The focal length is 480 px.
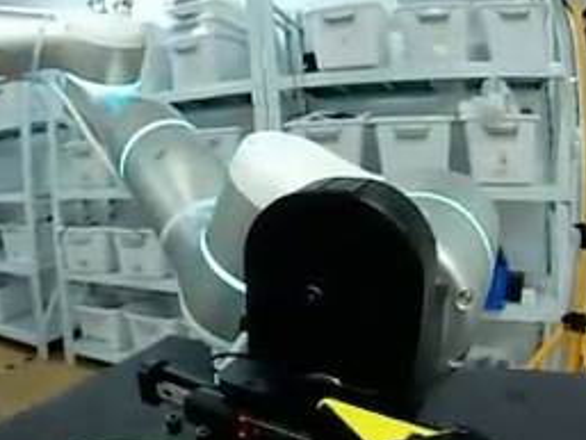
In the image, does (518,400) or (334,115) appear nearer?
(518,400)

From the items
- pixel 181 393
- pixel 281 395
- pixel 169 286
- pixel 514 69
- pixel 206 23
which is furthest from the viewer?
pixel 169 286

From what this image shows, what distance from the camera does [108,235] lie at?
2.040 metres

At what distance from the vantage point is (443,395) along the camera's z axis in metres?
0.547

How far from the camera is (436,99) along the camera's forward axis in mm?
1883

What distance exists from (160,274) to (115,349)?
0.479 m

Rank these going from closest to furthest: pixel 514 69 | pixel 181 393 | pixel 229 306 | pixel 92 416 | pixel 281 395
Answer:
pixel 281 395 → pixel 181 393 → pixel 229 306 → pixel 92 416 → pixel 514 69

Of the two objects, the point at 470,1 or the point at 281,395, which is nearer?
the point at 281,395

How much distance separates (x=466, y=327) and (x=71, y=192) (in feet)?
7.318

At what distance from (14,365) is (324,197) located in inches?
99.47

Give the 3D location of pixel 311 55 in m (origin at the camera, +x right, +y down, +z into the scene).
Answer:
(0.105, -0.698, 1.997)

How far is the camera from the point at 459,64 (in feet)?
5.265

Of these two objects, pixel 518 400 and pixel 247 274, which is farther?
pixel 518 400

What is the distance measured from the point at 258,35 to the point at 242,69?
22.2 cm

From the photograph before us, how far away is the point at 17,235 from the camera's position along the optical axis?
2259mm

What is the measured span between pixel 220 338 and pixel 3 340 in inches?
107.87

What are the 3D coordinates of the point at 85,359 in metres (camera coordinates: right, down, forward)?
(-1.047, 0.728, 2.243)

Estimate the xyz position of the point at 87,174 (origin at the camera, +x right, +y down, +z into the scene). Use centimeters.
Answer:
(-94.7, -22.2, 209.0)

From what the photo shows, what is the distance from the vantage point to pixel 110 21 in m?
0.554

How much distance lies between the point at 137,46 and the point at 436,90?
150.2 cm

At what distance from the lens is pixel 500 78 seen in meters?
1.569

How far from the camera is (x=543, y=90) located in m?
1.735

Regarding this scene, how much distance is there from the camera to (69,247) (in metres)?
2.126
